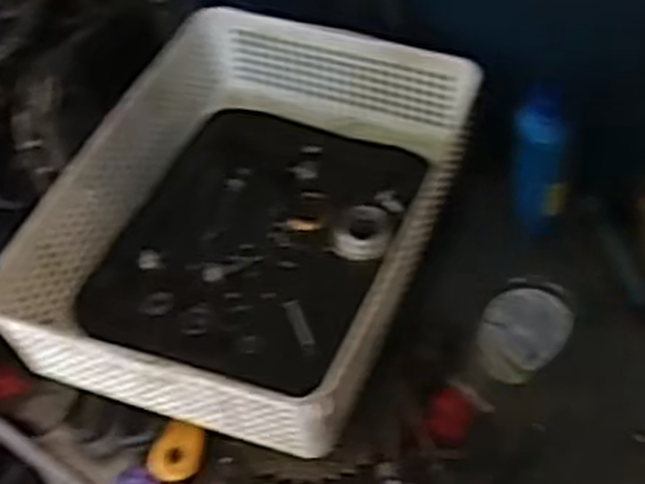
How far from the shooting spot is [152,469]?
631 mm

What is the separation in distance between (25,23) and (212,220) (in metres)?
0.234

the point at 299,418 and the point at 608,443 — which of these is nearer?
the point at 299,418

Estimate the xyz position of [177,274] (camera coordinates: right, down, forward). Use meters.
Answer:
(-0.107, 0.024, 0.696)

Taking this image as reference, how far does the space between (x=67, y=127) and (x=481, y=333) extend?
0.355 m

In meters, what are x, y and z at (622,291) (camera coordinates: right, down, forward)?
(0.232, 0.038, 0.712)

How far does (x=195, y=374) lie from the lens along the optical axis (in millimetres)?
569

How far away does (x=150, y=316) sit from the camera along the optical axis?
26.78 inches

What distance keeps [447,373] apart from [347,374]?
0.488 ft

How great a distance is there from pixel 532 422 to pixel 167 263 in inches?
11.51

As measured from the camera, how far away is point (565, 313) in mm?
679

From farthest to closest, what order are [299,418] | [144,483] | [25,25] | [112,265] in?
[25,25] > [112,265] > [144,483] > [299,418]

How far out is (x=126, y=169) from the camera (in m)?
0.736

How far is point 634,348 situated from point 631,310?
0.030 m

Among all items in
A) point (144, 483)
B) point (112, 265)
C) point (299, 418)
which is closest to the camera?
point (299, 418)

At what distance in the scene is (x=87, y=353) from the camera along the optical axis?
60.2 cm

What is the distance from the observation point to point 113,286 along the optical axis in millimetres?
696

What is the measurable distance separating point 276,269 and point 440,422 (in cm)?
16.5

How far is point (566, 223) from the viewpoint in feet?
2.476

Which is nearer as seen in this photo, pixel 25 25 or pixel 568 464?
pixel 568 464

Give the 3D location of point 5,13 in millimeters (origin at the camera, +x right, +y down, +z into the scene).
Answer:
(-270, -195, 807)

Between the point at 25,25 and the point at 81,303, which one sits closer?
the point at 81,303

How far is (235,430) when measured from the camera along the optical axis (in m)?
0.611
